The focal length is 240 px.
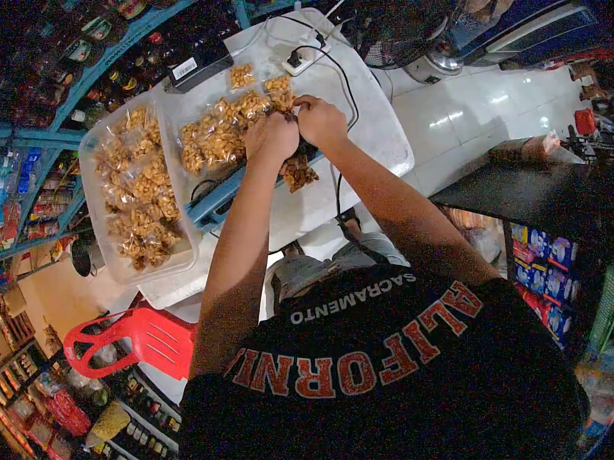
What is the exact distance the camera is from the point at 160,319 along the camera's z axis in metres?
0.902

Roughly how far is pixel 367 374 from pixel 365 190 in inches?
8.23

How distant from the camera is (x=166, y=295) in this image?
482 millimetres

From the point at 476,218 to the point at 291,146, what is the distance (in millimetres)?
948

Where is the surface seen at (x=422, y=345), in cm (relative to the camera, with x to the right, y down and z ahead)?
(7.7, 7.6, 12.9)

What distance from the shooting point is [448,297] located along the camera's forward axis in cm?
14.5

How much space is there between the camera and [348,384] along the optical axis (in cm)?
13.5

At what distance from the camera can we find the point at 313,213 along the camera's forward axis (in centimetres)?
47.0

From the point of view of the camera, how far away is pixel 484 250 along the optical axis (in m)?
0.865

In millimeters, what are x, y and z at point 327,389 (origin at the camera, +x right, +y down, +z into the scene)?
(14, 110, 136)

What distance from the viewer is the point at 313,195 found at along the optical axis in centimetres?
45.6

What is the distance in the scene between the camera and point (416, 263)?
9.88 inches

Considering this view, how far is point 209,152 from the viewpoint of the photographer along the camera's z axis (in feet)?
1.318

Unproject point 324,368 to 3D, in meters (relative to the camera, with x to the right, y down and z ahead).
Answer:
(0.012, 0.098, 0.146)
